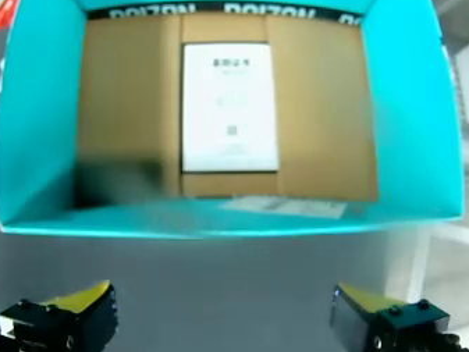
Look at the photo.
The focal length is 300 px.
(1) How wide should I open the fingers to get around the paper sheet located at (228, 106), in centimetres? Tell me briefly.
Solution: 11.1 centimetres wide.
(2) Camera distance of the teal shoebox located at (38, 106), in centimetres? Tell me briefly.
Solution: 24.9 centimetres from the camera.
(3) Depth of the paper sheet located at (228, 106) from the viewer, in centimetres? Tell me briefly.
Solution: That's 34.5 centimetres.
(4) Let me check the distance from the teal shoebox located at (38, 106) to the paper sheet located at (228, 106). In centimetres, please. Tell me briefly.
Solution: My estimate is 21.8 centimetres.
